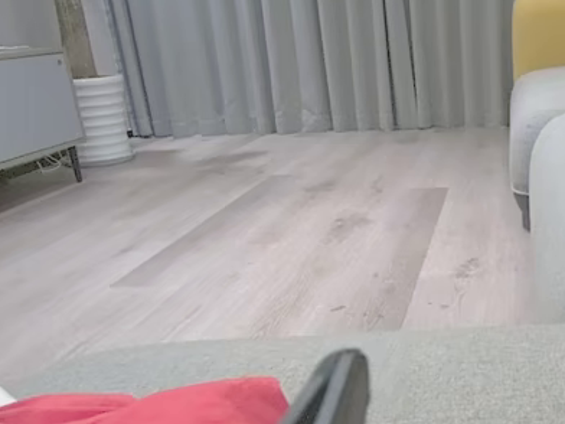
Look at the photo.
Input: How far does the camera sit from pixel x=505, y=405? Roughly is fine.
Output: 13 inches
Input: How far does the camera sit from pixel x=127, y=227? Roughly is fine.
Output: 93 inches
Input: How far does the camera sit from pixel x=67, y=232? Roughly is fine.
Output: 93 inches
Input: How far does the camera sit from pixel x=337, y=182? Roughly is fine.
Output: 105 inches
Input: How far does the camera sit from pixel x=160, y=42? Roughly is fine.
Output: 158 inches
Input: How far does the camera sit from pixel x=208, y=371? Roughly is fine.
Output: 17 inches
